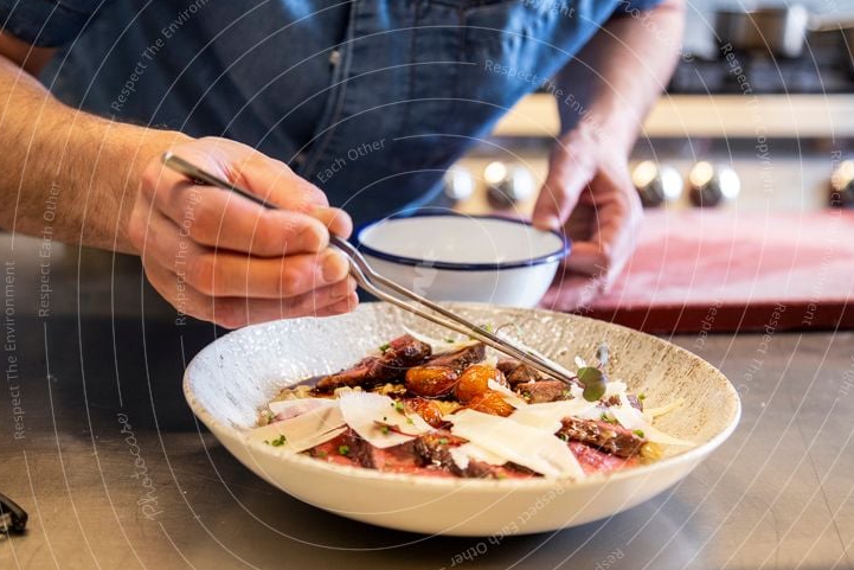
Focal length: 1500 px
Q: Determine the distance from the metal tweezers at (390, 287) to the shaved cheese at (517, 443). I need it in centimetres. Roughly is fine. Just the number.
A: 16
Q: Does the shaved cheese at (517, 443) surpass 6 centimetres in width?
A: no
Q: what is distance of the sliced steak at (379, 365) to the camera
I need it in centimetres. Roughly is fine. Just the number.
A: 73
